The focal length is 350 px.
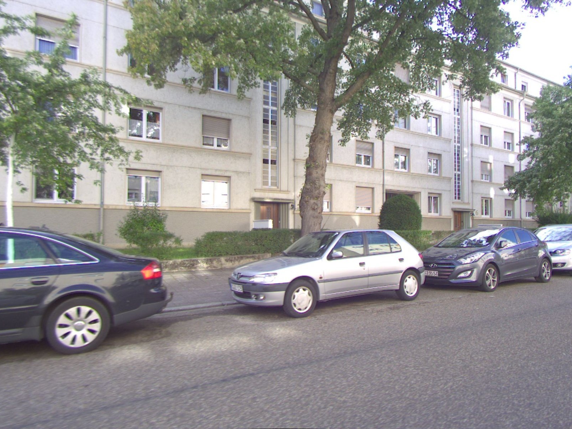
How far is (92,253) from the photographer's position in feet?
14.1

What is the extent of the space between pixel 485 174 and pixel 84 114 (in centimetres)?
3231

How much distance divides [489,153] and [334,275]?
31.2m

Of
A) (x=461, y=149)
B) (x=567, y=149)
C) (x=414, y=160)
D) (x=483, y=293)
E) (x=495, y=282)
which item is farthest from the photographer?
(x=461, y=149)

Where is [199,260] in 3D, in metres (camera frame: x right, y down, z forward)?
(-2.65, 1.36, 10.78)

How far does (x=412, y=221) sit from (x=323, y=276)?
12795 mm

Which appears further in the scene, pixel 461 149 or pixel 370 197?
pixel 461 149

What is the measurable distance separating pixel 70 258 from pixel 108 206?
13.3 m

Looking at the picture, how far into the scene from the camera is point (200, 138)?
60.6 feet

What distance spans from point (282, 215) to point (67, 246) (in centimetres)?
1671

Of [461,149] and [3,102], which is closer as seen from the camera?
[3,102]

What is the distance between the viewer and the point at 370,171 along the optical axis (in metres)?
24.1

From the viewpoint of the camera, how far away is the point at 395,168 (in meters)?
25.2

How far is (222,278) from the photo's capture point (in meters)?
9.19

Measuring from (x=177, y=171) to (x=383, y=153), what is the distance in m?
14.3

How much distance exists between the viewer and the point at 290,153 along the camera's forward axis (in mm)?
21102

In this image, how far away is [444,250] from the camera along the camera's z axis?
812 centimetres

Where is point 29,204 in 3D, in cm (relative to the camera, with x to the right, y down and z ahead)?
(-1062, -40, 1465)

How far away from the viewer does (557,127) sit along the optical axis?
19.3 meters

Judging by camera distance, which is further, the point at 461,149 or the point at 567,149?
the point at 461,149

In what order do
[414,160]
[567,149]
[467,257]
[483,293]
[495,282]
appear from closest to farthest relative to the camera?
1. [483,293]
2. [467,257]
3. [495,282]
4. [567,149]
5. [414,160]

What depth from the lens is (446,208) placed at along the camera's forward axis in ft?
92.3

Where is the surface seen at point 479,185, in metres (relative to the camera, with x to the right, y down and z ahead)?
(16.72, -2.42, 30.38)
